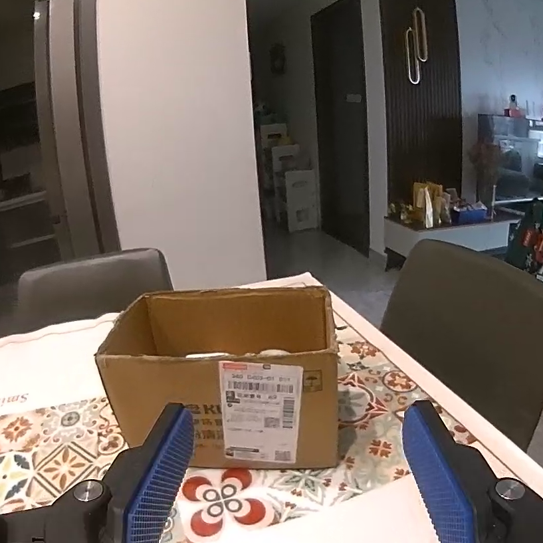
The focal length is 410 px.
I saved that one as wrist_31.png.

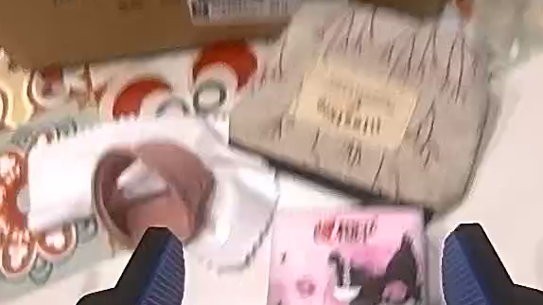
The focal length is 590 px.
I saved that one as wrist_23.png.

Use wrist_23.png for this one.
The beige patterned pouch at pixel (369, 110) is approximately 9.9 centimeters in width.
